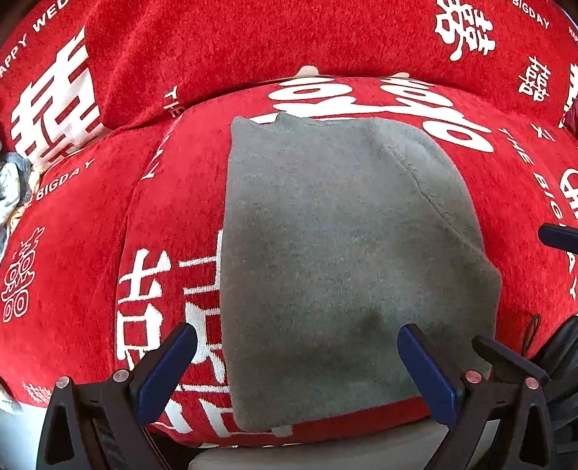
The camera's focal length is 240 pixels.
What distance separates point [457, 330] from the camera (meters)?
0.12 m

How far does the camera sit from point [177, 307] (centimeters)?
19 cm

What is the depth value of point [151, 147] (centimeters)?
37 cm

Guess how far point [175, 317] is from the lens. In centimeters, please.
19 cm

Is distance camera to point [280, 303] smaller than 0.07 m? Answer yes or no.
no

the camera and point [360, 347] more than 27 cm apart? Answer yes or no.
no

